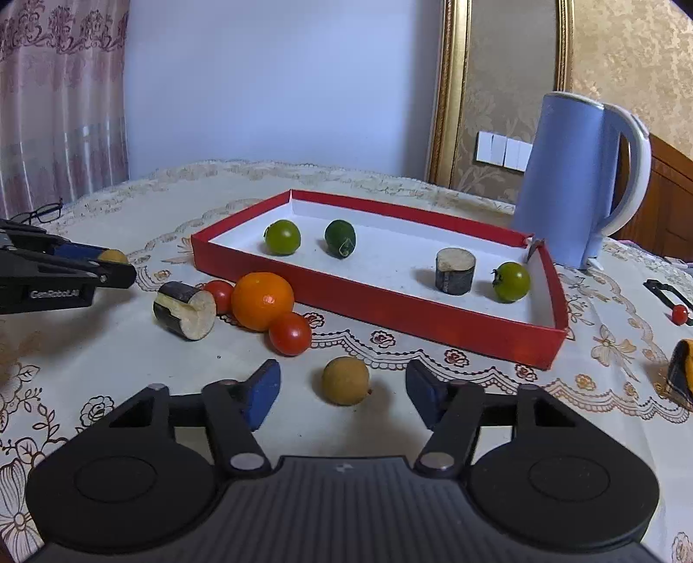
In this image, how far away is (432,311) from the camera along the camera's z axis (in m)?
0.206

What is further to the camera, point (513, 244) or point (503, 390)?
point (513, 244)

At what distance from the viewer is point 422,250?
13.50 inches

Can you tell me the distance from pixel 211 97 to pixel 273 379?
1.176m

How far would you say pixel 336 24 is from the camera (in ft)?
2.517

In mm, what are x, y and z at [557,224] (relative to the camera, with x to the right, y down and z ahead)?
(277, -84, 349)

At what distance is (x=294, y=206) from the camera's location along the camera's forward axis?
1.371 ft

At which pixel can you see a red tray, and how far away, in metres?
[459, 334], 0.207 metres

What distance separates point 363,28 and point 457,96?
377 millimetres

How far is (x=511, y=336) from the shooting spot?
191 millimetres

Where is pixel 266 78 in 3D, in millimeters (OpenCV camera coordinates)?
(-257, -700, 886)

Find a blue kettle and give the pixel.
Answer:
(572, 182)

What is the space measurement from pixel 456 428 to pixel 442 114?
915mm

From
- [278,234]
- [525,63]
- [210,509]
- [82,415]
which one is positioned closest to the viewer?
[210,509]

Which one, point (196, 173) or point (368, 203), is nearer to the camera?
point (368, 203)

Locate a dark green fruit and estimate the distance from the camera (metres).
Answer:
[340, 237], 0.307 metres

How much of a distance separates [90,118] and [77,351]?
128.4 cm

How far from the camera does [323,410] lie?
165 millimetres

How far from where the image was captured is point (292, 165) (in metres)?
0.736

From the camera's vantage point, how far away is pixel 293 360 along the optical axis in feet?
0.647
